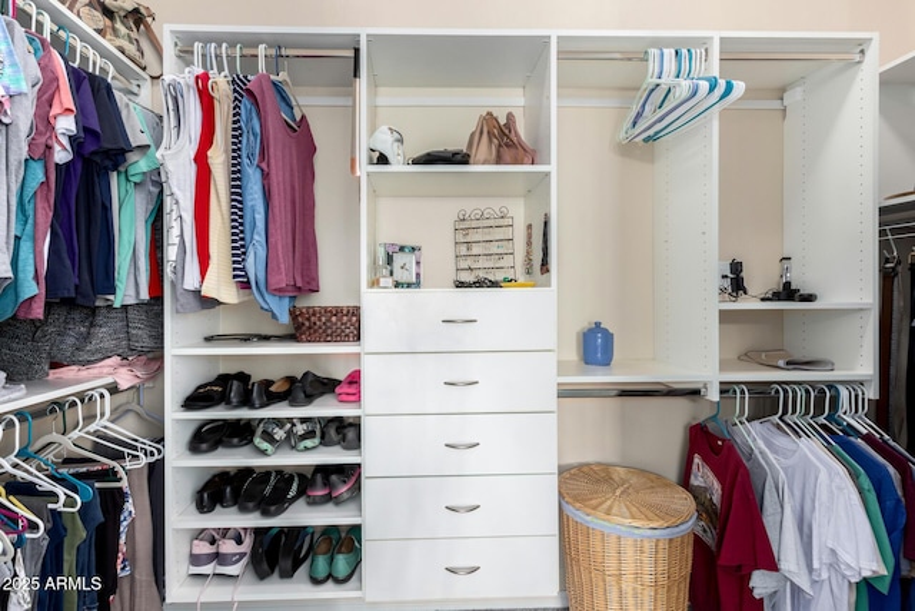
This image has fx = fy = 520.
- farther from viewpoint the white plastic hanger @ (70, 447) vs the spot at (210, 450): the spot at (210, 450)
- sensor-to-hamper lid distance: 5.8 ft
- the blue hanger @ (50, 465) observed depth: 4.6 ft
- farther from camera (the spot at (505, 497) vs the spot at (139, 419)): the spot at (139, 419)
